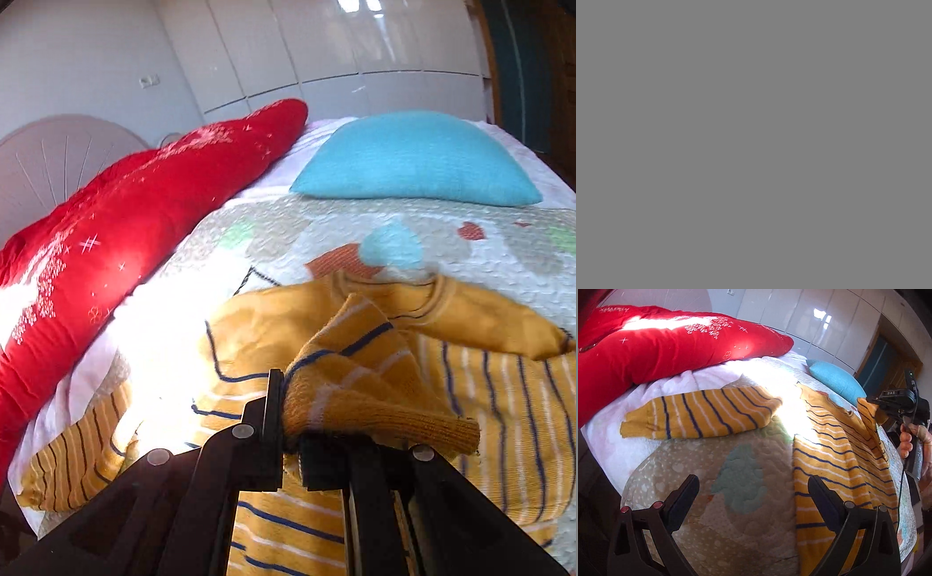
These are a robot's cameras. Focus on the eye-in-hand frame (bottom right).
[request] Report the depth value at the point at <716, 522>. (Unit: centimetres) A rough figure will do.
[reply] 11 centimetres.
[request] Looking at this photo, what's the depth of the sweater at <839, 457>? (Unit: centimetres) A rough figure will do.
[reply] 23 centimetres.
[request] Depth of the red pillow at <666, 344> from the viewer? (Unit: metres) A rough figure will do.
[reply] 0.19 metres.
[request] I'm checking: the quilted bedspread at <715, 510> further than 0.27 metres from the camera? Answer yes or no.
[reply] No.
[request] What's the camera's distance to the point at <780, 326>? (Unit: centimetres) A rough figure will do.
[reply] 154 centimetres.
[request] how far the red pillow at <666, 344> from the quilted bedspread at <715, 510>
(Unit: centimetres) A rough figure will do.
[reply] 31 centimetres.
